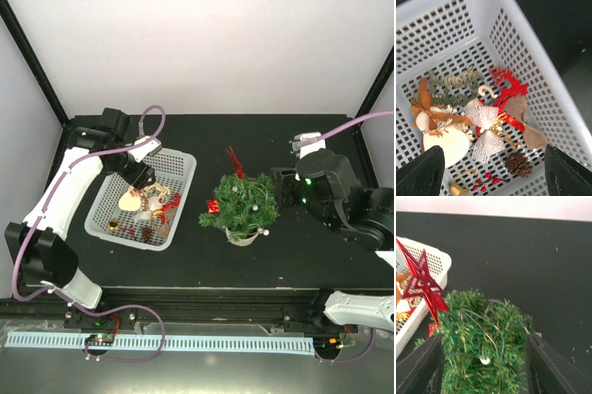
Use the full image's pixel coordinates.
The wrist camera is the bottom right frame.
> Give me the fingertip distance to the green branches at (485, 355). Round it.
17 centimeters
